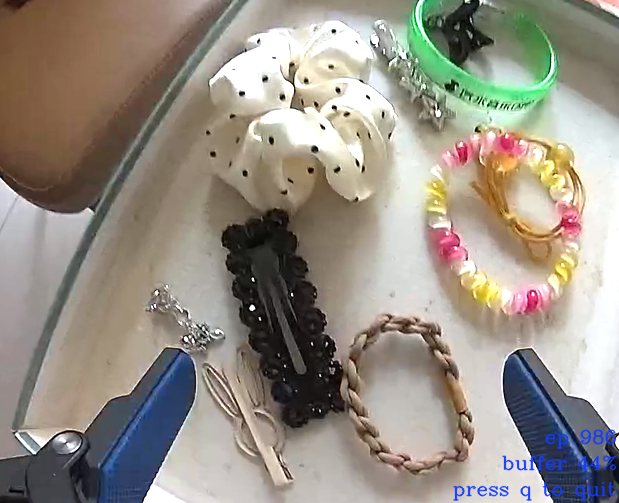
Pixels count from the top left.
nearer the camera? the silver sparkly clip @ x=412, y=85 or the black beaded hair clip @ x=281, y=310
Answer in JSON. {"value": "black beaded hair clip"}
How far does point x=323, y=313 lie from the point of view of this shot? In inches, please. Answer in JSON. {"value_in": 6.2}
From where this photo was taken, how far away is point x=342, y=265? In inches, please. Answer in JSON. {"value_in": 6.7}
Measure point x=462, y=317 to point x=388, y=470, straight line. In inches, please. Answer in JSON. {"value_in": 2.6}
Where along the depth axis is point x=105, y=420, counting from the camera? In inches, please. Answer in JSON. {"value_in": 3.2}
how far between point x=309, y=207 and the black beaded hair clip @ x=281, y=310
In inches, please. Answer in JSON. {"value_in": 1.8}
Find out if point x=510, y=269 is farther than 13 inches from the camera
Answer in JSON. {"value": false}
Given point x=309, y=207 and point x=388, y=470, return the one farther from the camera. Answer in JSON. {"value": "point x=309, y=207"}
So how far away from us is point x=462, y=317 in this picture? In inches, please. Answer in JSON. {"value_in": 6.3}
